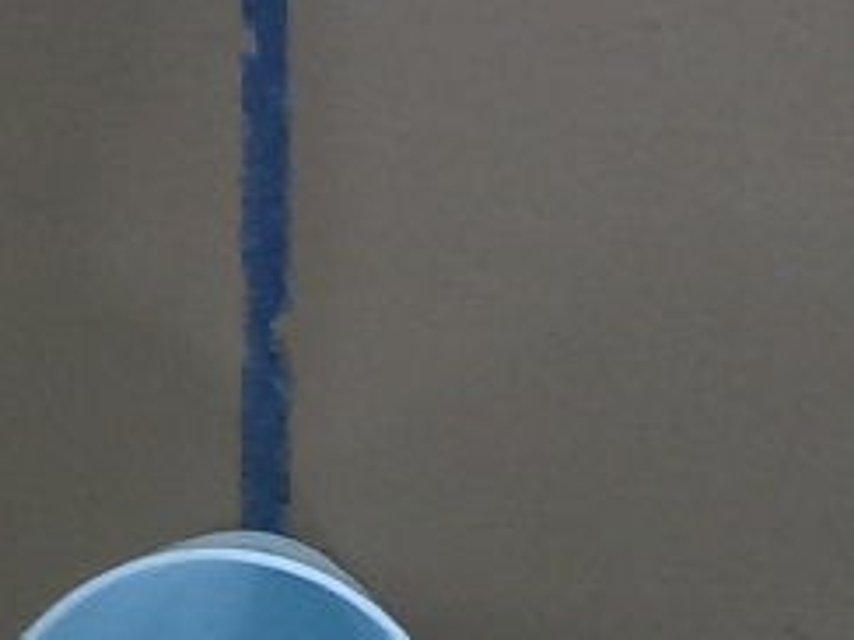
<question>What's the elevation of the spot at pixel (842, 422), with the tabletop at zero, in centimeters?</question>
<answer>Around 0.0 centimeters.</answer>
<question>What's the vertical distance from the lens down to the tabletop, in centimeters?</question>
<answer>Around 33.1 centimeters.</answer>
